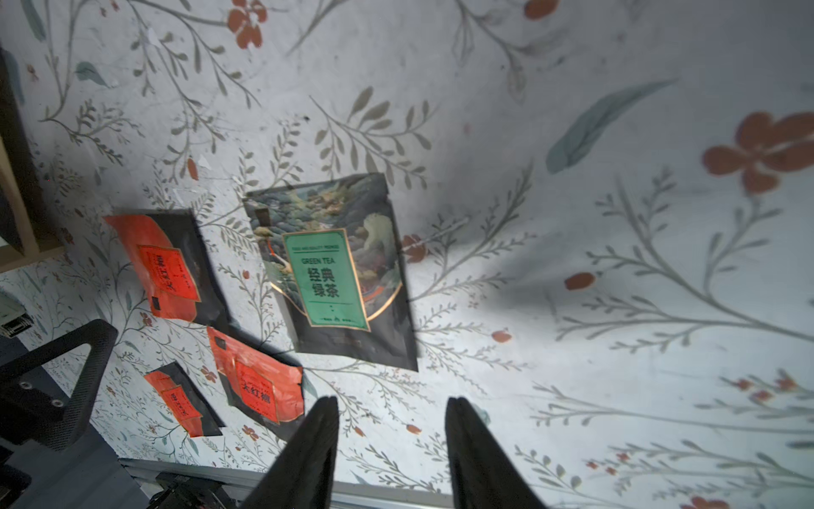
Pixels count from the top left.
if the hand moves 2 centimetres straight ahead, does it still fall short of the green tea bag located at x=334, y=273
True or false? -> True.
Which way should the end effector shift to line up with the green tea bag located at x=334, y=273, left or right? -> Left.
